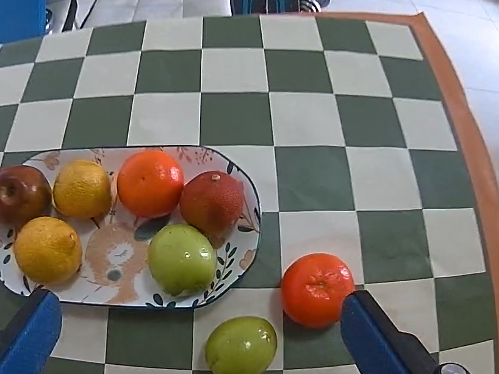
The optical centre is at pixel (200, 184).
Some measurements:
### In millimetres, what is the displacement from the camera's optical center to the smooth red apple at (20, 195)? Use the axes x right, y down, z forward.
(-161, 5, 313)

